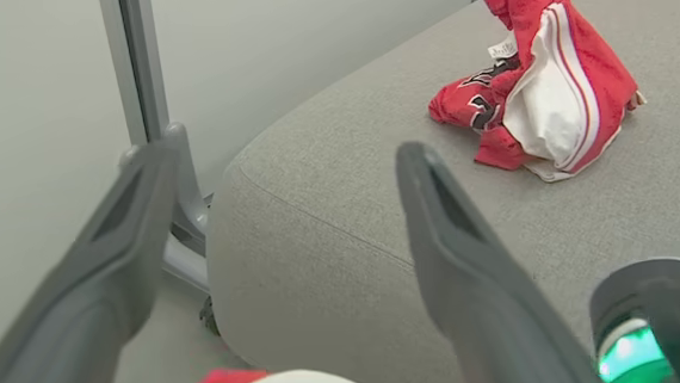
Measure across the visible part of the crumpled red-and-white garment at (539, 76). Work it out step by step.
Real size ≈ 14.1 cm
Edges: (479, 139), (591, 24)
Apparent size = √((591 − 479)² + (139 − 24)²) = 161 px
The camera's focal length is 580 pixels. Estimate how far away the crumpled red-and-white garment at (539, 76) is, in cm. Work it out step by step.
Depth = focal length × real size / apparent size = 580 × 14.1 / 161 = 50.8 cm
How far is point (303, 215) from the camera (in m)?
0.523
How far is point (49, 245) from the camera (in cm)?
74.0
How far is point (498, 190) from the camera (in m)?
0.485
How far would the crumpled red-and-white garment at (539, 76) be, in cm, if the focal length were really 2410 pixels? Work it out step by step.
Depth = focal length × real size / apparent size = 2410 × 14.1 / 161 = 211.1 cm
